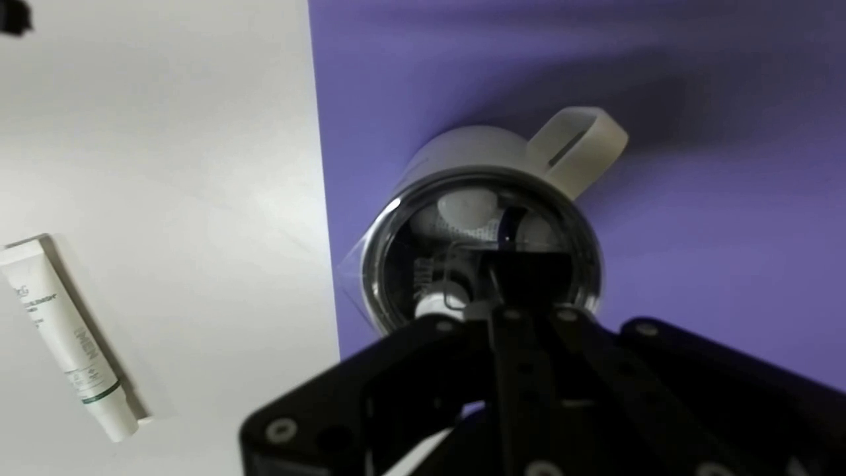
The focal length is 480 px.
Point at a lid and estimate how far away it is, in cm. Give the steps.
Position in the image: (474, 210)
Opposite edges: (345, 259), (592, 232)
Span in pixels = √((592 − 345)² + (259 − 232)²) = 248 px
True span ≈ 8.4 cm
Depth = focal length × true span ÷ span in pixels = 480 × 8.4 ÷ 248 = 16.3 cm
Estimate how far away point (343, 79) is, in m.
0.243
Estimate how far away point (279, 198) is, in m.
0.271
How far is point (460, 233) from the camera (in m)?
0.175
